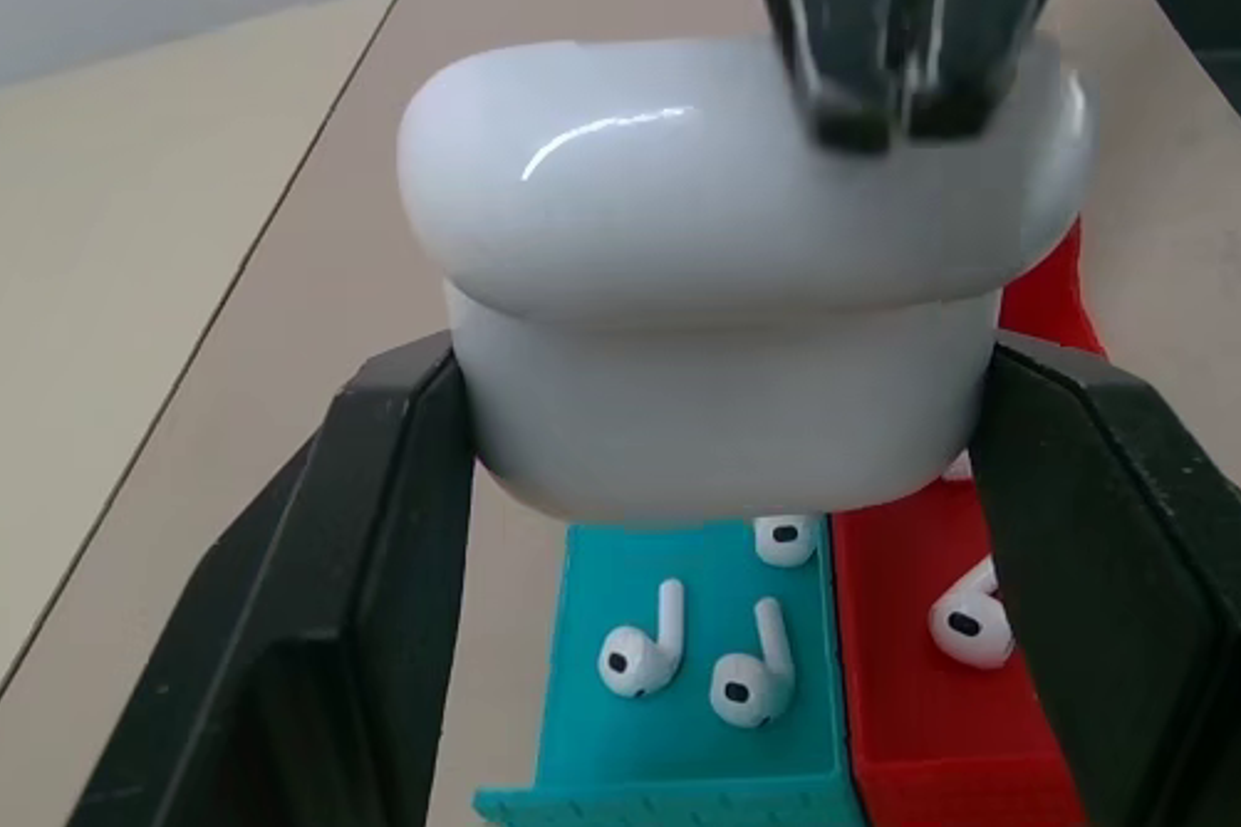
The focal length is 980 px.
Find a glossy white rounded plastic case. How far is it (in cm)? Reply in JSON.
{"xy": [714, 318], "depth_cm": 7.5}
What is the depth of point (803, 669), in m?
0.209
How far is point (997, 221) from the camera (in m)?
0.069
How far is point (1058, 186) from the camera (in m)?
0.069
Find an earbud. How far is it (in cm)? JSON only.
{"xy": [754, 689], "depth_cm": 20.2}
